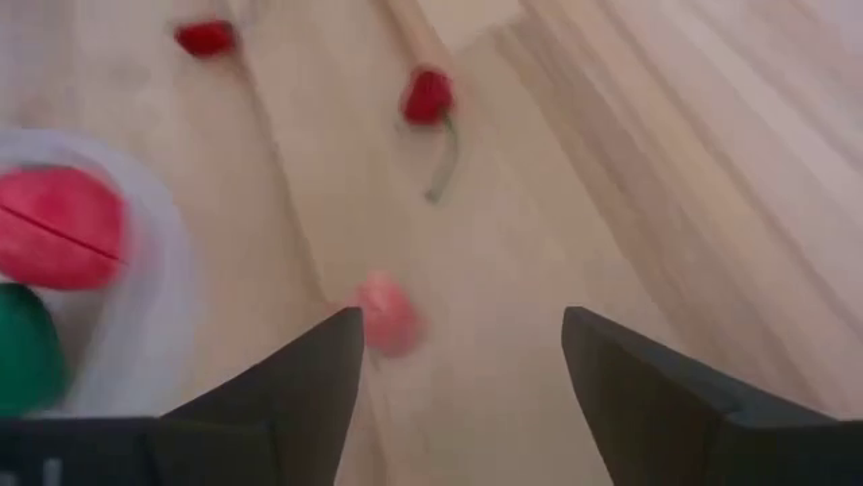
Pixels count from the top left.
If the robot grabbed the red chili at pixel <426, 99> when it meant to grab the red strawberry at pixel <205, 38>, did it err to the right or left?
Right.
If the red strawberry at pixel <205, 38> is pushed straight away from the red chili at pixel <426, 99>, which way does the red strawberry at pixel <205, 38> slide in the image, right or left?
Left.
